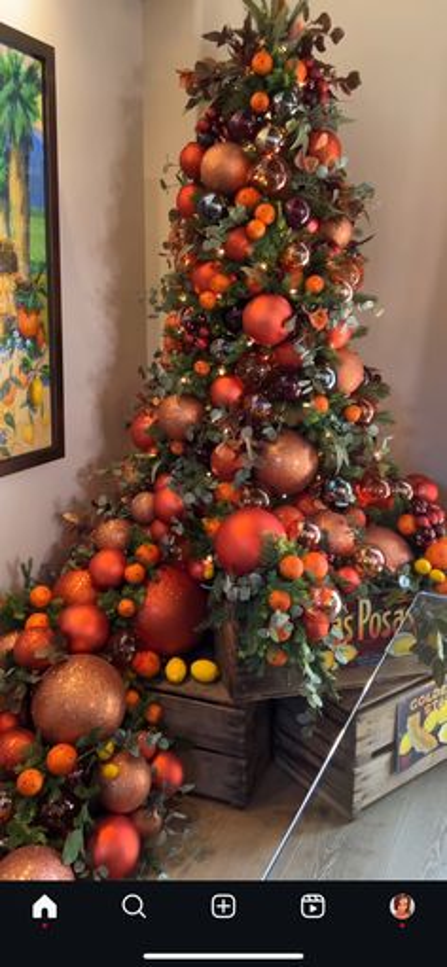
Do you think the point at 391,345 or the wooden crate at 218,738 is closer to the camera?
the wooden crate at 218,738
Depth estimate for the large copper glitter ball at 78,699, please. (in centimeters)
270.6 centimeters
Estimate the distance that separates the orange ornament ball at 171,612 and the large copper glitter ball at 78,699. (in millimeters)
390 millimeters
